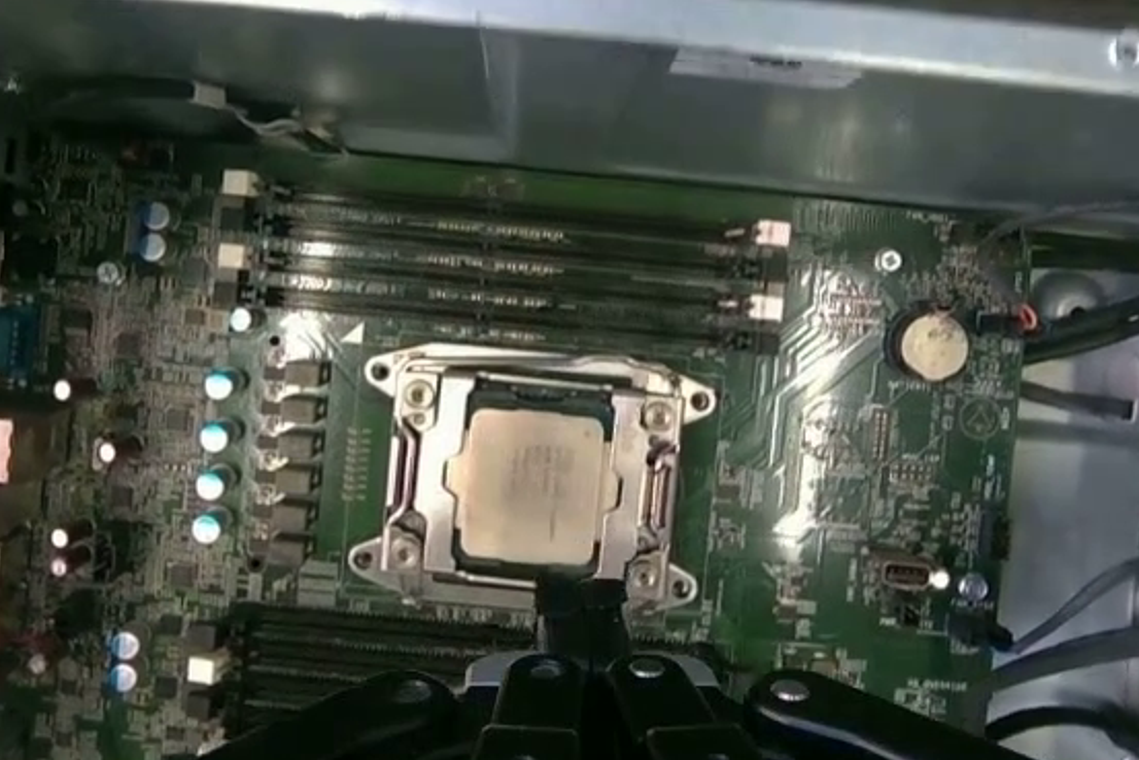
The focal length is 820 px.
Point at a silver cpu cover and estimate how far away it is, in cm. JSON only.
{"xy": [534, 458], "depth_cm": 23.3}
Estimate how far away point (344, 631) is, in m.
0.24
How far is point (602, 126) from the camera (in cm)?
18.3
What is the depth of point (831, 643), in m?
0.24
